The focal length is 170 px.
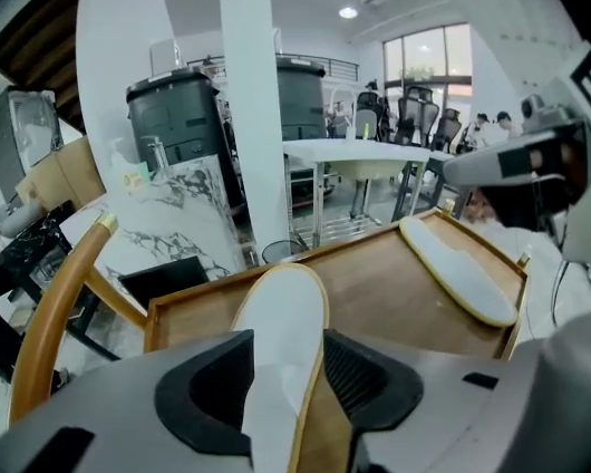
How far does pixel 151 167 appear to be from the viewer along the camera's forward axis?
0.778 meters

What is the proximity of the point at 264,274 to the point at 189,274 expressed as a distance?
0.332 m

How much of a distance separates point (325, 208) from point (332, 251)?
1.158 metres

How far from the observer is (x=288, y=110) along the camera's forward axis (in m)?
0.924

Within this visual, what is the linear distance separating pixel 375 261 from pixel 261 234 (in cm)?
75.9

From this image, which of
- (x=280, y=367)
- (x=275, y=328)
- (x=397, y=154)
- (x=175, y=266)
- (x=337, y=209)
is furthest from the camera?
(x=337, y=209)

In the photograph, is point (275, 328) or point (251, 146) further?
point (251, 146)

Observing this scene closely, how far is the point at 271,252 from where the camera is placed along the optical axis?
3.224ft

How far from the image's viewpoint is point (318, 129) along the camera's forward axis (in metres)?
1.070

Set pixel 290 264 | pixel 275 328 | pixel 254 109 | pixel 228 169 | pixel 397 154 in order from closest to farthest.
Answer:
pixel 275 328 < pixel 290 264 < pixel 254 109 < pixel 397 154 < pixel 228 169

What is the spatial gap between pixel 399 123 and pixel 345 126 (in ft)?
2.519

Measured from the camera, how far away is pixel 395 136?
1795mm

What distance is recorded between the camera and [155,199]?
0.993 feet

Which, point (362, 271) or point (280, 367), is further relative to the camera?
point (362, 271)

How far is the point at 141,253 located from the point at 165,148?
78.0 cm

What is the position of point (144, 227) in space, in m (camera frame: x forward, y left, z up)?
(0.317, 0.358, 0.030)

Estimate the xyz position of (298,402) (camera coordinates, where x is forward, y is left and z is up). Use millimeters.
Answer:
(116, -5, -154)

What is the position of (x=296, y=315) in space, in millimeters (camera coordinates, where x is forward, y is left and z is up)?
(186, -1, -93)

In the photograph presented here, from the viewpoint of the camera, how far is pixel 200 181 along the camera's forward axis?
0.327 m

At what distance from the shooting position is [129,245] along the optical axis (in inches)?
12.57

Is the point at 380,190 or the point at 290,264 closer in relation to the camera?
the point at 290,264

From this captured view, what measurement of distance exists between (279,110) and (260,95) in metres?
0.107

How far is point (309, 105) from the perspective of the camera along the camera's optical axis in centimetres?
96.0
